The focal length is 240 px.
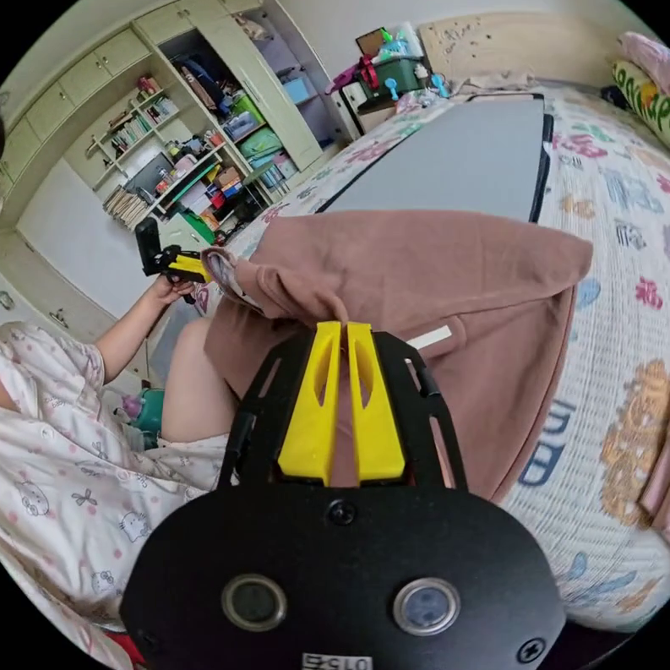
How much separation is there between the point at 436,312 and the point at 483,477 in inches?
7.55

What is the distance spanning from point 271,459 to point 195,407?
0.556 m

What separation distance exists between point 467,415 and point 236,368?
1.284 ft

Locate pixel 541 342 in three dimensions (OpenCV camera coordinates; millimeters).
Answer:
(243, 10, 215)

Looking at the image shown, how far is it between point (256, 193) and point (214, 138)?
0.900m

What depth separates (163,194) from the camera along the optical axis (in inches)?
78.26

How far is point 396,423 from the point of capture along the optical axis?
7.1 centimetres

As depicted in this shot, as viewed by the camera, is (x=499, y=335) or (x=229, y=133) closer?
(x=499, y=335)

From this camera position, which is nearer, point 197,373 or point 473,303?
point 473,303

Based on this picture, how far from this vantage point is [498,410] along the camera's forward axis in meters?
0.207

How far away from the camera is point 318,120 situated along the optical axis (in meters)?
2.719

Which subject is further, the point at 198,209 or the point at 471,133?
the point at 198,209

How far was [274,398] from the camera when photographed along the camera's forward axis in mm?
80

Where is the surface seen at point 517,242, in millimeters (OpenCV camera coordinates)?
(261, -132, 264)

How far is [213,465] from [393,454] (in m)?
0.531

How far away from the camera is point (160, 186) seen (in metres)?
2.021

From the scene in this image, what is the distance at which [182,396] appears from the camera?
0.507 meters

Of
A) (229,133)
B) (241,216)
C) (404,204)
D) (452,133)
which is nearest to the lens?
(404,204)

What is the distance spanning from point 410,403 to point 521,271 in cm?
30.5

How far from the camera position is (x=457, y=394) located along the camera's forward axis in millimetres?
233

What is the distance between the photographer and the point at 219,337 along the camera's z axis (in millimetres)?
507

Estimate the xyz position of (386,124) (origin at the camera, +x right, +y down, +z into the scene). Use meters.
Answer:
(0.337, -1.395, 1.183)

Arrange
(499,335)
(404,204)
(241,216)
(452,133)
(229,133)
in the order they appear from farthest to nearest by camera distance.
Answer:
1. (241,216)
2. (229,133)
3. (452,133)
4. (404,204)
5. (499,335)
